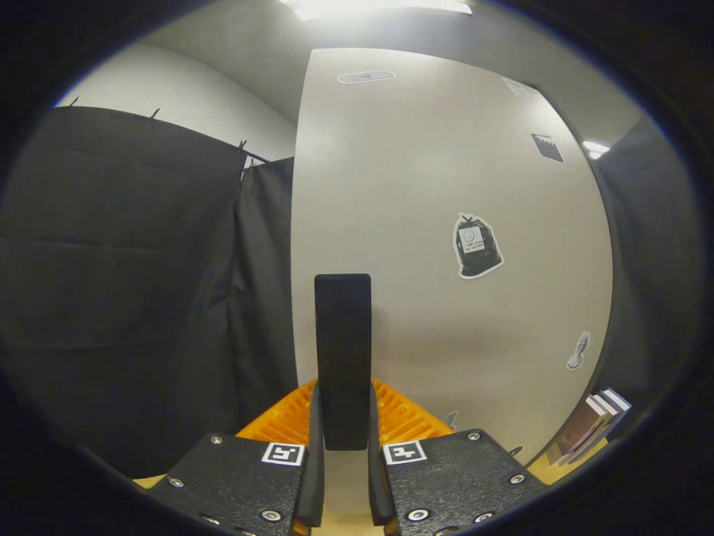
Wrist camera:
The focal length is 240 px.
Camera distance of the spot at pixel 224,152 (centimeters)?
104.7 cm
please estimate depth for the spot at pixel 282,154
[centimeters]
209.1 cm
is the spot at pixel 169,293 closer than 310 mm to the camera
No
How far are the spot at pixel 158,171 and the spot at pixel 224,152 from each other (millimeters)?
476 mm
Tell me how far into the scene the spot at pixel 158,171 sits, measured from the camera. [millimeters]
664 mm
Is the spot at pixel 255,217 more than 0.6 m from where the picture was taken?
Yes
